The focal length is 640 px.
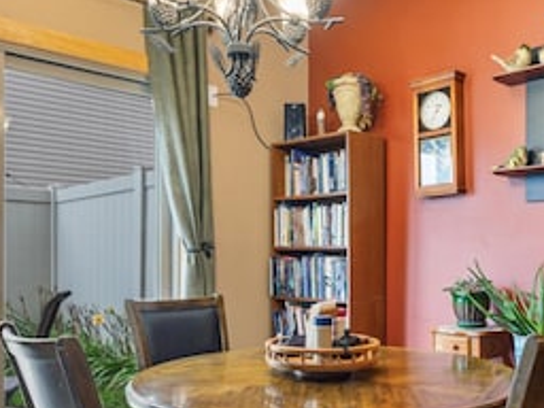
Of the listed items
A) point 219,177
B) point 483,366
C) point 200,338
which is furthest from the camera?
point 219,177

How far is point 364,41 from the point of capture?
385 cm

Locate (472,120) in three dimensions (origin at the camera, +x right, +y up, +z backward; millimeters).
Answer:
(1045, 431, -3227)

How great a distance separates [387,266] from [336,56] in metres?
1.37

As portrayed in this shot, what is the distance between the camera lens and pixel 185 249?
3.56m

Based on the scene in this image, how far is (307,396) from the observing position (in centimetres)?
160

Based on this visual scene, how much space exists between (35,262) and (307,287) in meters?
1.45

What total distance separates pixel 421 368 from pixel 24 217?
6.95 ft

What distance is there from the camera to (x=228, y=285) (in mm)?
3808

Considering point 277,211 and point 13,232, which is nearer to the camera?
point 13,232

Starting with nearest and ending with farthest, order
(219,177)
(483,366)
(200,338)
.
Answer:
(483,366), (200,338), (219,177)

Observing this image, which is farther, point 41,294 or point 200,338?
point 41,294

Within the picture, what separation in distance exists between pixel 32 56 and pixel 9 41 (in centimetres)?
16

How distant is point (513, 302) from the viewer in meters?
2.76

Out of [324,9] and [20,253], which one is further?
[20,253]

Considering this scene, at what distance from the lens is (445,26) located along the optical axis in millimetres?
3400

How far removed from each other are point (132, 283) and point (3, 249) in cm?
76

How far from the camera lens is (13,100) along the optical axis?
3.22 m

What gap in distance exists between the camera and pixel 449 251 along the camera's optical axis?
3.30 metres

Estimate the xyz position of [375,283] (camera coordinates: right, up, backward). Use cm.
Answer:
(59, -45, -355)

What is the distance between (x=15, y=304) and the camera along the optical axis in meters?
3.15

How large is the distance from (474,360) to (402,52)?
6.94ft

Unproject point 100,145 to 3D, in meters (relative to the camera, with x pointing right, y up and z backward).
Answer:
(-0.88, 0.30, -3.57)
